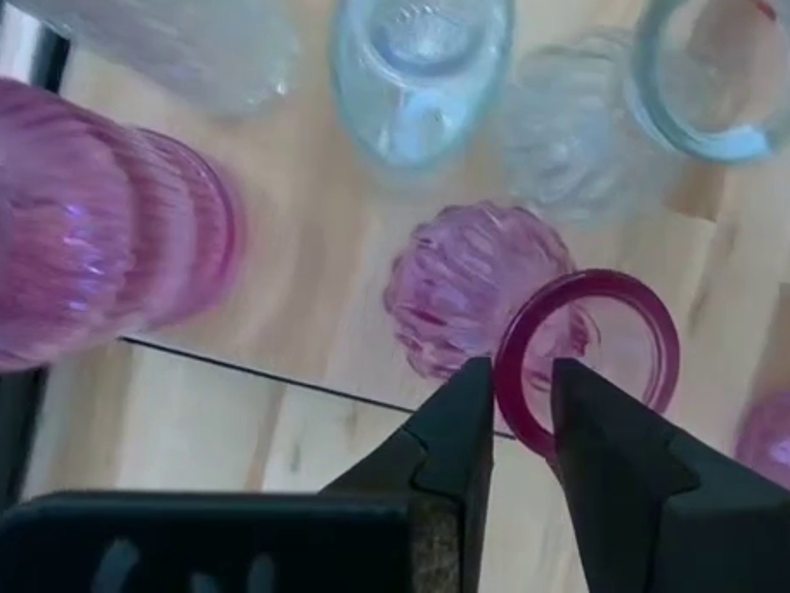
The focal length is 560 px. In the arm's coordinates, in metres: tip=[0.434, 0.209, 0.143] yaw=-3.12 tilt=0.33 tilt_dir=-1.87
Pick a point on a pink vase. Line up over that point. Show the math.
Pink vase: pixel (84, 236)
Where the gripper would land: (467, 314)
Gap right in the picture ≈ -0.089 m
Gap up in the picture ≈ 0.029 m
Picture right, in the arm's axes = (cos(yaw), sin(yaw)) = (cos(-3.12), sin(-3.12)) = (-1.000, -0.022)
Picture up, in the arm's axes = (-sin(yaw), cos(yaw)) = (0.022, -1.000)
Move = gap right × picture right + gap up × picture up = -0.089 × (-1.000, -0.022) + 0.029 × (0.022, -1.000) = (0.090, -0.027) m
New position = tip + move = (0.434, 0.209) + (0.090, -0.027) = (0.524, 0.182) m
Length of the move = √(0.090² + (-0.027)²) = 0.094 m
Lined up to begin with (within 0.02 m)? 0.094 ≥ 0.02, so no
